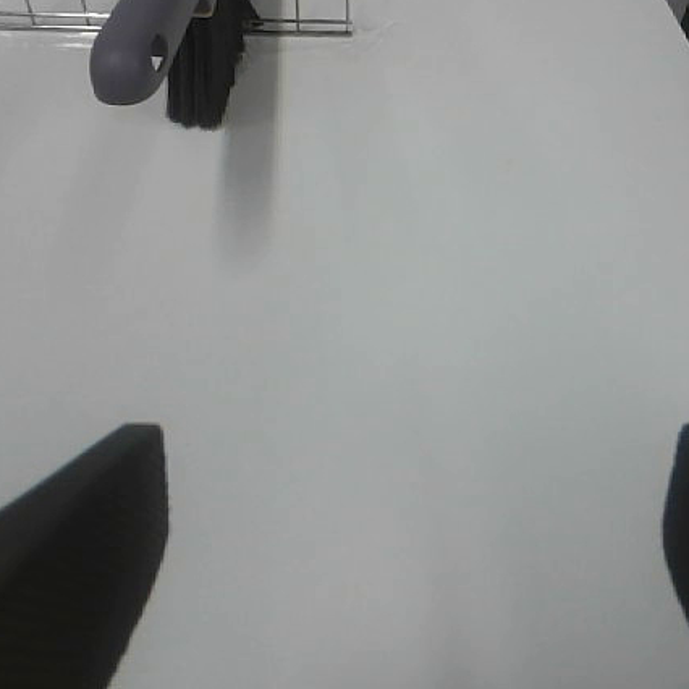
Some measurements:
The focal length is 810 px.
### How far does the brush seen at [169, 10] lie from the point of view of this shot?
0.371 meters

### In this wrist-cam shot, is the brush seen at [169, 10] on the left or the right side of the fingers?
Left

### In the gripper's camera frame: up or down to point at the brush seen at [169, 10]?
Up

